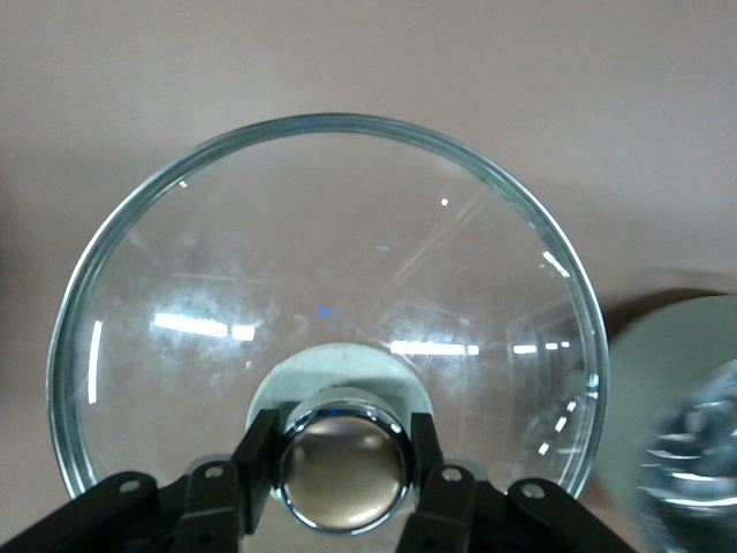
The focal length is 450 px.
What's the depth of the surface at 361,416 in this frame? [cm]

14.3

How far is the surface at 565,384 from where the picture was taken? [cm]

22.9

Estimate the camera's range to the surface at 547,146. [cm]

42.1

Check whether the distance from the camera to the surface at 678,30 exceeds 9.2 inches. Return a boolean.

True

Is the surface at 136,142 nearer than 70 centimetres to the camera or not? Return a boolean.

True

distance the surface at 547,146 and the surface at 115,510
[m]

0.431

